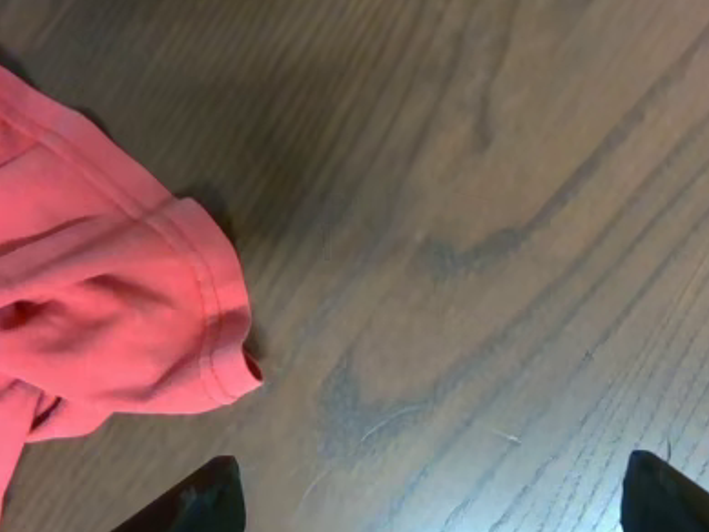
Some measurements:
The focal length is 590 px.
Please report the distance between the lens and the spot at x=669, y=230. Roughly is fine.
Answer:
9 inches
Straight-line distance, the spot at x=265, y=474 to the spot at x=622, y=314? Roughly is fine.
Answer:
6 inches
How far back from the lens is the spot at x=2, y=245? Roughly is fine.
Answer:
10 inches
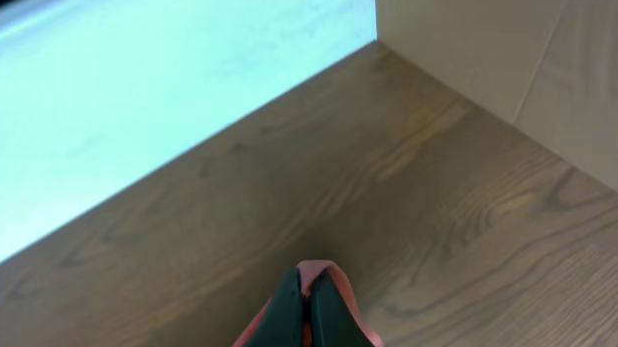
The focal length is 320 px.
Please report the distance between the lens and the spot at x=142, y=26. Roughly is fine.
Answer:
21 inches
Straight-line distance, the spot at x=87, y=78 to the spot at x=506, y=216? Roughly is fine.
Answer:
29 inches
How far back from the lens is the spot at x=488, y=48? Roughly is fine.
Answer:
22 inches
